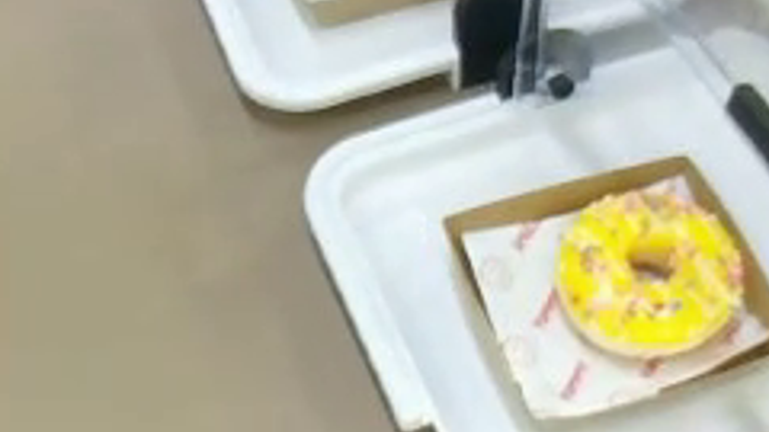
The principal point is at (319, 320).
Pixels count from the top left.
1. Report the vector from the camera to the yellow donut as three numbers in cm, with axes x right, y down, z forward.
(16.4, -3.0, 56.5)
